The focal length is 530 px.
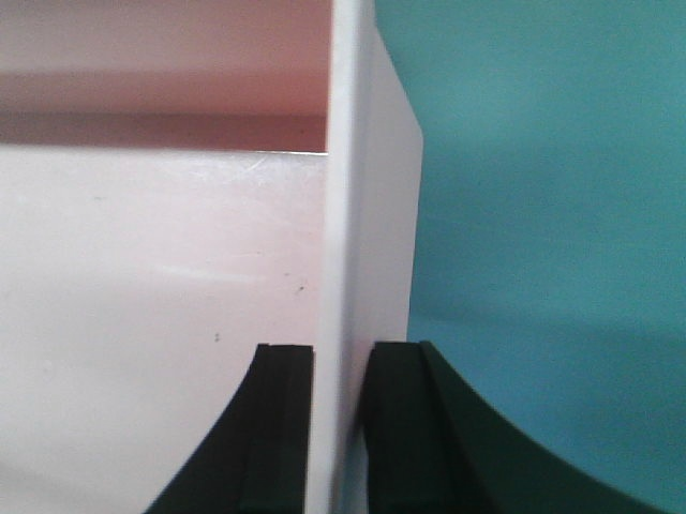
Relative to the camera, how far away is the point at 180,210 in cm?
20.0

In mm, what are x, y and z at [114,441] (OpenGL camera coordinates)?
(-87, -77, -203)

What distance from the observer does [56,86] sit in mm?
179

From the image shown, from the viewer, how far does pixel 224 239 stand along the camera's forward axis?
0.195 m

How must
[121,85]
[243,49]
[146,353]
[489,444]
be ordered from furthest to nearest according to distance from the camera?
[146,353]
[121,85]
[243,49]
[489,444]

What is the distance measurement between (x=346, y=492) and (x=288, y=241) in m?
0.106

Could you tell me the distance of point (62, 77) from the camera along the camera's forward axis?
16.9 cm

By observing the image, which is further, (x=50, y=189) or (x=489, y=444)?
(x=50, y=189)

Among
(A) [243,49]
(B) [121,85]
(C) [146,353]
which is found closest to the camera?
(A) [243,49]

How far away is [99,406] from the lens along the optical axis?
204 mm

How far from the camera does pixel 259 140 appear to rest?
0.193 meters

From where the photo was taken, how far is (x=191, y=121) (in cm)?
19.8

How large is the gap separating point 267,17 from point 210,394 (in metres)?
0.130

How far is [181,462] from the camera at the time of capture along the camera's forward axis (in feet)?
0.641

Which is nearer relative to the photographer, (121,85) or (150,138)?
(121,85)

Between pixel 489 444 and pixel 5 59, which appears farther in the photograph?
pixel 5 59

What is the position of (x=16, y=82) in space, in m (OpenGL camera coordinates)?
(-0.110, 0.053, -0.180)

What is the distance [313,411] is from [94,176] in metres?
0.162

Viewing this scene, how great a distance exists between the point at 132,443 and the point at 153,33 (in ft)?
0.482

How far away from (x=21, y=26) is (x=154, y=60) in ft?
0.131

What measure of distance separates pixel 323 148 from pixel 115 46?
2.85 inches

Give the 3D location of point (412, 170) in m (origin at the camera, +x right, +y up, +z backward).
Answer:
(0.023, 0.023, -0.178)

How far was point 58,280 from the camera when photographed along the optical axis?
0.211 metres
